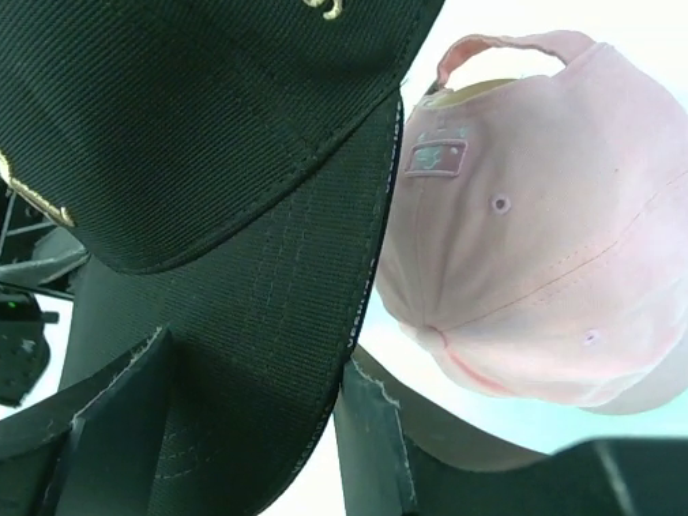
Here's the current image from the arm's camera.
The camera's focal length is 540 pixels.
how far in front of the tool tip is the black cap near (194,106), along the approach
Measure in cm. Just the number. 2.2
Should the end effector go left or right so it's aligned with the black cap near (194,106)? left
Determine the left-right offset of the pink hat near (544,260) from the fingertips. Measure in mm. right by 114
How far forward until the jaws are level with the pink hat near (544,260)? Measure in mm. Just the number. 61
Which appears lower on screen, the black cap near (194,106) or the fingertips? the fingertips
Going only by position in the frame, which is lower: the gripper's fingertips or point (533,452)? point (533,452)
